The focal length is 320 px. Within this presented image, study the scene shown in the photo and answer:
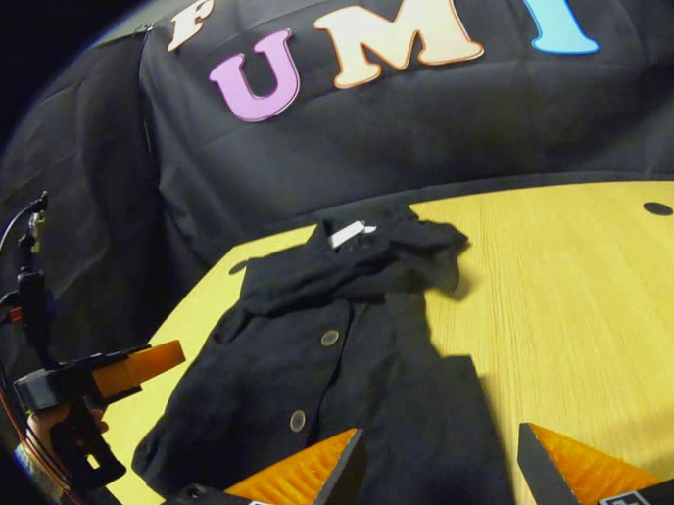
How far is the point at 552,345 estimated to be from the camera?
213 millimetres

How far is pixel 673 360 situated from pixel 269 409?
0.365m

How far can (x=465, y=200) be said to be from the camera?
576 mm

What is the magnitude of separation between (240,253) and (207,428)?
0.547 m

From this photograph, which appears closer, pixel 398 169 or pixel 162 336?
pixel 162 336

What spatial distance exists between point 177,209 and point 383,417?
1.125 m

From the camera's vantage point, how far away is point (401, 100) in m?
0.719

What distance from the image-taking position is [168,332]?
1.771ft

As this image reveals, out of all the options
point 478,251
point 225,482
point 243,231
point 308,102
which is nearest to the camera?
point 225,482

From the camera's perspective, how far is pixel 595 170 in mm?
620

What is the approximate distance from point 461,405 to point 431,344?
0.078 m

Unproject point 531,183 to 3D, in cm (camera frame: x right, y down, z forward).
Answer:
(47.5, -23.0, 71.2)

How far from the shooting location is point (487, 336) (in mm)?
255

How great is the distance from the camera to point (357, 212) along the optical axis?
92.8cm

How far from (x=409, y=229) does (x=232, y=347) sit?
0.873ft

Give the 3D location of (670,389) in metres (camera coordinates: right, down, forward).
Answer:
(0.237, 0.099, 0.117)

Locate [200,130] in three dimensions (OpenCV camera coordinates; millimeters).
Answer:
(-472, -469, 921)

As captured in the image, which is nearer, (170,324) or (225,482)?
(225,482)

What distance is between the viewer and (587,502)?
1.69 inches

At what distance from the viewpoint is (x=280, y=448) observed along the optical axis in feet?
0.736

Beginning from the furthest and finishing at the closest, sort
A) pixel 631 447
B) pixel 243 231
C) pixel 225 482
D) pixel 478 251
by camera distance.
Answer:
pixel 243 231
pixel 478 251
pixel 225 482
pixel 631 447

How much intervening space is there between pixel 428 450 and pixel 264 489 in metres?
0.145

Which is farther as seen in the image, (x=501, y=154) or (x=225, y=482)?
(x=501, y=154)
